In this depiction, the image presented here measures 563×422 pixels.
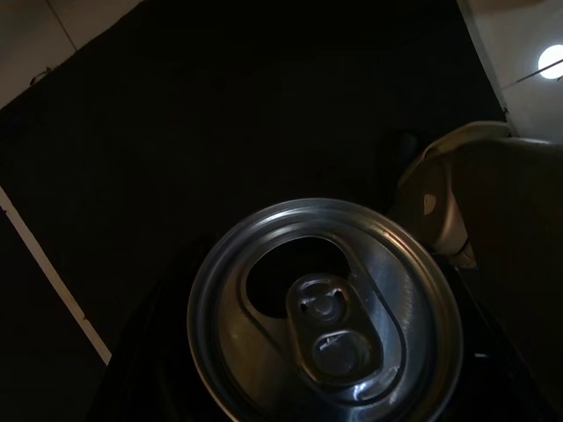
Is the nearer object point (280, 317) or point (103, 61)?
point (280, 317)

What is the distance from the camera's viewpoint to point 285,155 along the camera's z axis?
0.592m

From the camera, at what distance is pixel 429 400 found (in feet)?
0.203

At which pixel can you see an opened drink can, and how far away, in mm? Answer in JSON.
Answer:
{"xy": [326, 338], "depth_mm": 65}

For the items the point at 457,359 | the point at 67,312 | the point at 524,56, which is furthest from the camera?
the point at 67,312

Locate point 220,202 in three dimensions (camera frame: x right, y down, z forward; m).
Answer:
(-0.110, -0.016, 0.633)

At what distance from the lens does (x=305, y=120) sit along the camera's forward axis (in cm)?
57.2

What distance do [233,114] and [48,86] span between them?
0.349m

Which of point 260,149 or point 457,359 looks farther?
point 260,149

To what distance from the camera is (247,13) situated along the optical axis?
0.545 metres

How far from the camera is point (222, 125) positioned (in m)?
0.596

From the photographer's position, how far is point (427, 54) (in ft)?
1.731

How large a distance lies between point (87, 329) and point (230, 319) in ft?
2.556

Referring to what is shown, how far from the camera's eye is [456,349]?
65 millimetres

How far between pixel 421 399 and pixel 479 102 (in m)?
0.582

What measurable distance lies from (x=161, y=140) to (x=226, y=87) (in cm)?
15.1

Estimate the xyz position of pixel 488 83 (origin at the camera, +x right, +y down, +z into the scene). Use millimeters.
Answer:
(313, -194, 526)

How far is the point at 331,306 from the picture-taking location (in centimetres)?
6.8
